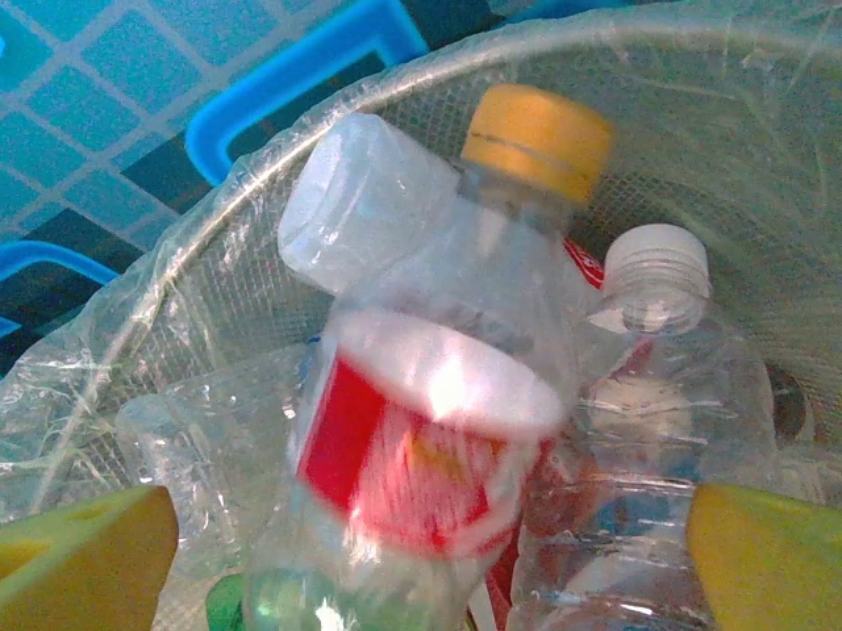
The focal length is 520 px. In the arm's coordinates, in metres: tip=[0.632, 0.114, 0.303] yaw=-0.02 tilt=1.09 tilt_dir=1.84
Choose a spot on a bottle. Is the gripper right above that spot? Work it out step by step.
Bottle: at (442, 377)
Spot straight below the gripper: (451, 519)
Gap right in the image ≈ 0.003 m
Gap up in the image ≈ 0.025 m
Image right, in the arm's axes = (cos(yaw), sin(yaw)) = (cos(-0.02), sin(-0.02)) = (1.000, -0.020)
Image up, in the arm's axes = (-sin(yaw), cos(yaw)) = (0.020, 1.000)
Move = gap right * image right + gap up * image up = 0.003 * (1.000, -0.020) + 0.025 * (0.020, 1.000) = (0.004, 0.025) m
Goal = tip + move = (0.632, 0.114) + (0.004, 0.025) = (0.636, 0.139) m
Distance to move = sqrt(0.004^2 + 0.025^2) = 0.025 m
Lined up (within 0.02 m)? 0.025 >= 0.02, so no
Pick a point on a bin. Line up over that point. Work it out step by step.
Bin: at (720, 92)
Spot straight below the gripper: (451, 519)
Gap right in the image ≈ 0.070 m
Gap up in the image ≈ 0.080 m
Image right, in the arm's axes = (cos(yaw), sin(yaw)) = (cos(-0.02), sin(-0.02)) = (1.000, -0.020)
Image up, in the arm's axes = (-sin(yaw), cos(yaw)) = (0.020, 1.000)
Move = gap right * image right + gap up * image up = 0.070 * (1.000, -0.020) + 0.080 * (0.020, 1.000) = (0.072, 0.079) m
Goal = tip + move = (0.632, 0.114) + (0.072, 0.079) = (0.704, 0.193) m
Distance to move = sqrt(0.072^2 + 0.079^2) = 0.107 m
Lined up to begin with (within 0.02 m)? 0.107 >= 0.02, so no
